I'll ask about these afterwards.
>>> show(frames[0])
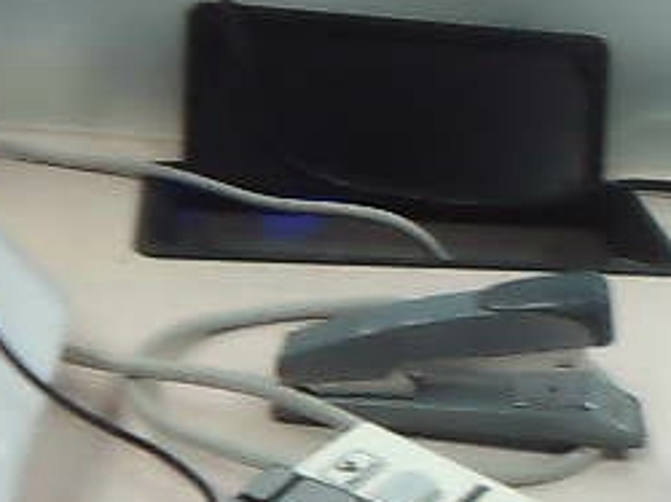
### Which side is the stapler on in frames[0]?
Right

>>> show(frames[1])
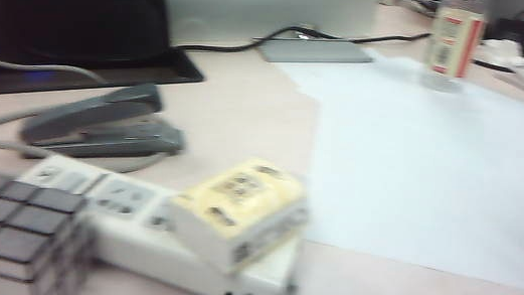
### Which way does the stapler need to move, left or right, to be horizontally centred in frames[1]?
Right

